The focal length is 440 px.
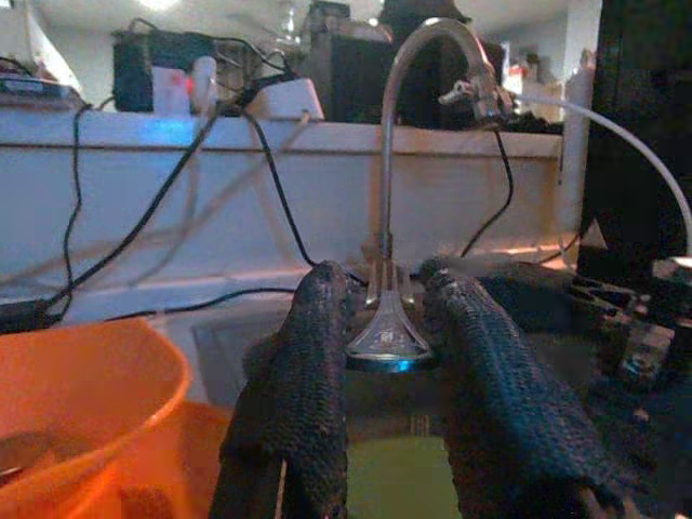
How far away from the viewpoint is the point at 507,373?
0.06 metres

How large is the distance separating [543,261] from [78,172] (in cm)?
72.5

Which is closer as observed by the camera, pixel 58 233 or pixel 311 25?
pixel 58 233

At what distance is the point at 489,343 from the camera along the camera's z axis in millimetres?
68

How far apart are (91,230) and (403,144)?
16.47 inches

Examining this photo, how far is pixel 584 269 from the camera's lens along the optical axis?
2.168 ft

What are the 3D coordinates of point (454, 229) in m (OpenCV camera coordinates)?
(0.169, -0.049, 0.719)

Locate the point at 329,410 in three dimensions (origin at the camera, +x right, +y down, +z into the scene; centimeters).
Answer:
(-0.3, 2.1, 6.0)

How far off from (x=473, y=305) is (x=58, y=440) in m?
0.30

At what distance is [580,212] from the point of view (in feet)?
2.20

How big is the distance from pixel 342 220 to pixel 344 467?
57.3 cm

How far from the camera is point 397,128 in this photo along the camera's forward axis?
0.62 meters

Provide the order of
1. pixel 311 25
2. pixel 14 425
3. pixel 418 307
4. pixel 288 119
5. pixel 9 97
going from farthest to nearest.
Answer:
1. pixel 311 25
2. pixel 288 119
3. pixel 9 97
4. pixel 14 425
5. pixel 418 307

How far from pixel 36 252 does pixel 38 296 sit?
5.0cm

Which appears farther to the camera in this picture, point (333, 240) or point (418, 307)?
point (333, 240)

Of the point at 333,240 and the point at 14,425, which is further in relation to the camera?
the point at 333,240

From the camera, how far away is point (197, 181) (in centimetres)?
54.0

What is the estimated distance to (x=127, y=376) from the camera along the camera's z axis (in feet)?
0.95

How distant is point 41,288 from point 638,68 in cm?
77.8

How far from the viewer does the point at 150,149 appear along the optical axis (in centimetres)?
50.4

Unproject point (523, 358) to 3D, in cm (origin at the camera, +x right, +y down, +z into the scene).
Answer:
(2.5, 1.5, 6.5)

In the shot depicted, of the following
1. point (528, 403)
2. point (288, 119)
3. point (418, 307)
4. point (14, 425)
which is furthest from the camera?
point (288, 119)

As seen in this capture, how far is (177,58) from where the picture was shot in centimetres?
54.6
